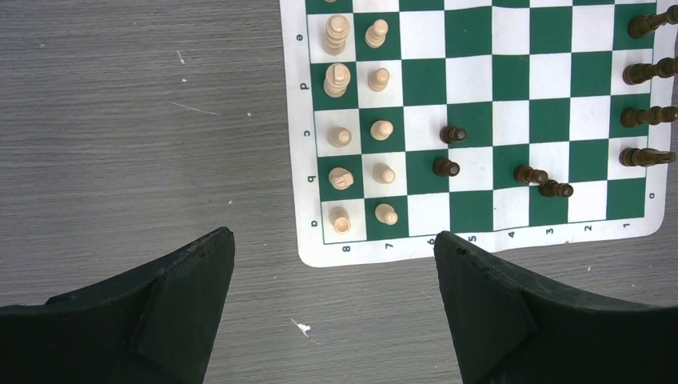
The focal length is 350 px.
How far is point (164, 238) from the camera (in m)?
0.284
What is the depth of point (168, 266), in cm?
9.8
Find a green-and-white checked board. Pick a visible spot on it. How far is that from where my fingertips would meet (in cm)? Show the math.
Where the fingertips would meet: pixel (333, 235), depth ≈ 14.9 cm
Green-and-white checked board: pixel (507, 67), depth ≈ 28.5 cm
Forward = object depth - fingertip depth = 28.5 - 14.9 = 13.6 cm
Right of the fingertips ≈ 14.3 cm
Down from the fingertips ≈ -12.3 cm
Straight-line distance = √(forward² + right² + down²) = √(13.6² + 14.3² + (-12.3)²) = 23.3 cm
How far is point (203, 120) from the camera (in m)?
0.273
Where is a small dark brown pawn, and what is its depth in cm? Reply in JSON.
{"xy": [552, 190], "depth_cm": 29.1}
